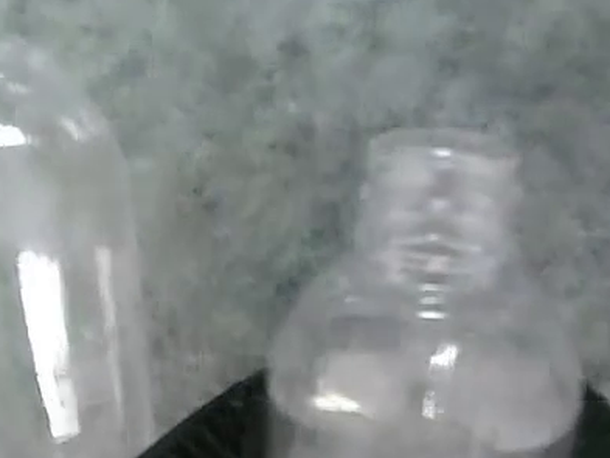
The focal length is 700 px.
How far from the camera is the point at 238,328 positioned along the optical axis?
11.7 cm

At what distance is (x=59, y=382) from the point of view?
12.4 centimetres

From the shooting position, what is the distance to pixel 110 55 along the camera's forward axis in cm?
10.4

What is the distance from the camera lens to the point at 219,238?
0.368 ft

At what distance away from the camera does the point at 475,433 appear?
0.109 m

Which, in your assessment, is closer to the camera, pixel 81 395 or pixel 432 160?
pixel 432 160

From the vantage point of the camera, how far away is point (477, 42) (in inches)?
3.85

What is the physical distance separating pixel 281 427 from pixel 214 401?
0.012 meters

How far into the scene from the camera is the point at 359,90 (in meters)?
0.102

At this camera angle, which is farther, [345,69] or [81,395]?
[81,395]

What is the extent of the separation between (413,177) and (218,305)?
0.129 feet

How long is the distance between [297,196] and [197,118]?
0.018 meters

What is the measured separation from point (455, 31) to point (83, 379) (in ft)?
0.277

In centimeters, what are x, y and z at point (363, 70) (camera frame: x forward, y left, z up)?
(10.1, -0.8, 2.2)

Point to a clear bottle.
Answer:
[426, 356]

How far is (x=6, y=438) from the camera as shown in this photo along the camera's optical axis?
12.6cm

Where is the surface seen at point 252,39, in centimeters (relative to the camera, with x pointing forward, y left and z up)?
(10.1, 0.7, 2.6)
